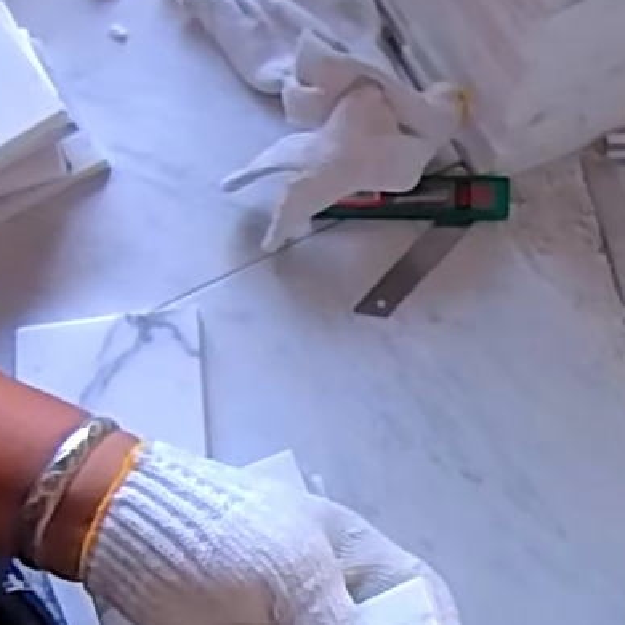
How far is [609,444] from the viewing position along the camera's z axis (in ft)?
1.706

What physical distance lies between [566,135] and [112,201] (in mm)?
271

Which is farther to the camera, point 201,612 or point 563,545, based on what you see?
point 563,545

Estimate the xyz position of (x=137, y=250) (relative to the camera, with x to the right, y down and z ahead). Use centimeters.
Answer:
(-10.2, -3.5, 59.3)

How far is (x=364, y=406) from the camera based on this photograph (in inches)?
21.22

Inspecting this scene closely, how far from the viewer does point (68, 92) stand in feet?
2.078

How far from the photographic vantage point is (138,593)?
0.347 m

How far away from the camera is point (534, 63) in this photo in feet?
1.579

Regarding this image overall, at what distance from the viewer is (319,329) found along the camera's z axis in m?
0.559

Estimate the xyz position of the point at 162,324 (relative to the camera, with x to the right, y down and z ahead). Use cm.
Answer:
(-8.2, 0.7, 55.4)

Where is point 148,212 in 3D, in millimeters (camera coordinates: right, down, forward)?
(-96, -58, 601)

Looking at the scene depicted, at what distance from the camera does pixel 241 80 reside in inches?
24.36

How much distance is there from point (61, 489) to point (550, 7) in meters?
0.292

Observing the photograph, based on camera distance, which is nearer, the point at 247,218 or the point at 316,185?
the point at 316,185

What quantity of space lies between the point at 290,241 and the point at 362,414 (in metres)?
0.112

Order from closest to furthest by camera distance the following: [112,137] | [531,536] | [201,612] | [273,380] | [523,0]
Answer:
[201,612], [523,0], [531,536], [273,380], [112,137]

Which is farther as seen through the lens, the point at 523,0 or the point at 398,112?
the point at 398,112

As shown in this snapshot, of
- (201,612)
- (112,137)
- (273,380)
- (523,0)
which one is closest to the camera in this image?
(201,612)

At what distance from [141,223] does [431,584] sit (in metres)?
0.318

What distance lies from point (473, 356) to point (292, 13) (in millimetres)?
242

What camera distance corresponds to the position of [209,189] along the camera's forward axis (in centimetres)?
59.8

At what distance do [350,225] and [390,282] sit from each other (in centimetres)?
4.5

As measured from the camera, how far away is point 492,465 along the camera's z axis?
1.694ft
